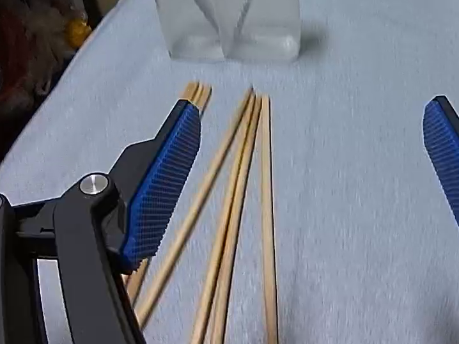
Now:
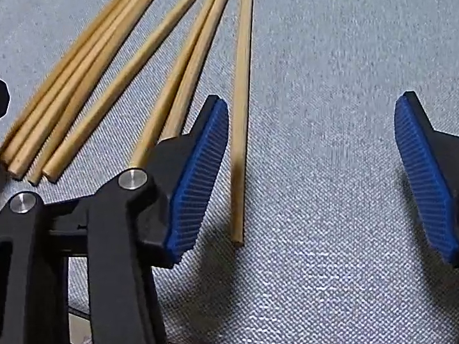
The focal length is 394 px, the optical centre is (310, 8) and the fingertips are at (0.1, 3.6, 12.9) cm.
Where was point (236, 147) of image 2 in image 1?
[272, 318]
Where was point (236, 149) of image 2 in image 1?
[269, 321]
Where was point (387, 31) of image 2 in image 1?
[387, 207]
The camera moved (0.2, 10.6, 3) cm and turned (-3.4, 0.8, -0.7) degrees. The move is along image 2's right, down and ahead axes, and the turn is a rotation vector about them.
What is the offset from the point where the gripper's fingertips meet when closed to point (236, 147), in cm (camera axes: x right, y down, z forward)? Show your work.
Match in image 1: (272, 318)
Lens distortion: too large to triangulate
Depth by eye: about 14.5 cm
Right of the camera: about -2.9 cm
Down from the camera: about 5.4 cm
From the fingertips = (right, down, depth) - fingertips = (-2.9, 5.4, 14.5) - (0.1, 3.6, 12.9) = (-3.0, 1.8, 1.6) cm
If I closed now, would that point be between the fingertips? no
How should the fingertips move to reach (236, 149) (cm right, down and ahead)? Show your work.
Match in image 1: (269, 321)
Lens distortion: too large to triangulate
Depth by eye: about 14.4 cm
Right of the camera: about -2.9 cm
Down from the camera: about 5.5 cm
From the fingertips = (right, down, depth) - fingertips = (-2.9, 5.5, 14.4) - (0.1, 3.6, 12.9) = (-3.0, 1.9, 1.5) cm
If I closed now, would that point be between the fingertips? no
